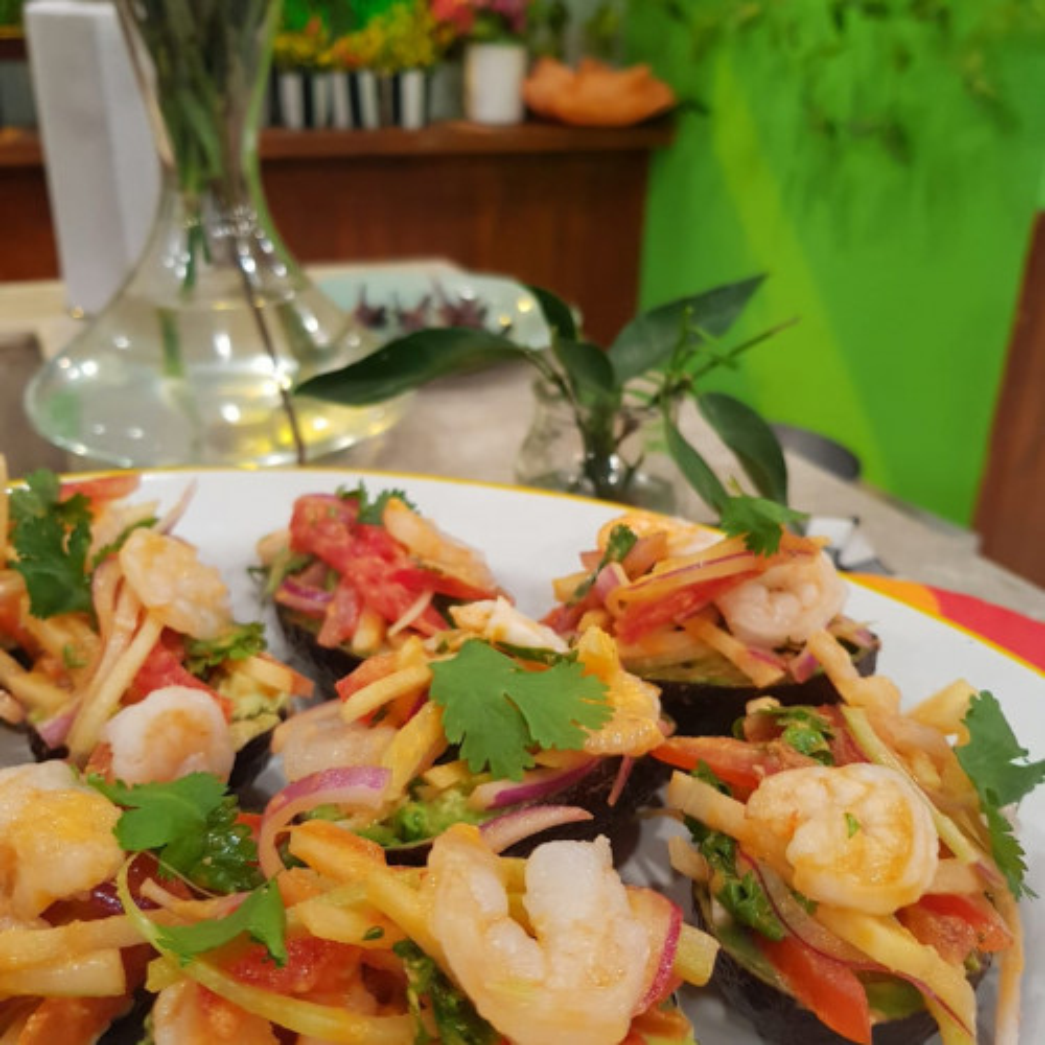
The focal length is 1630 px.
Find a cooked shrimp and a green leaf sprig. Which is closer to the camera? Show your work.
Cooked shrimp: pixel (849, 834), depth ≈ 37.3 cm
Green leaf sprig: pixel (613, 393), depth ≈ 58.5 cm
Depths: 37.3 < 58.5
Closer: cooked shrimp
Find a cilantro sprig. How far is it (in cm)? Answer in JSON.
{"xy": [515, 707], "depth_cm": 41.4}
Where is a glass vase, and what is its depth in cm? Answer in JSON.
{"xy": [596, 452], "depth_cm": 61.6}
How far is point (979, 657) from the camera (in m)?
0.482
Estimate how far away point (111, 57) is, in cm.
75.3
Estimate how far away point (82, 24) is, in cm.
74.4
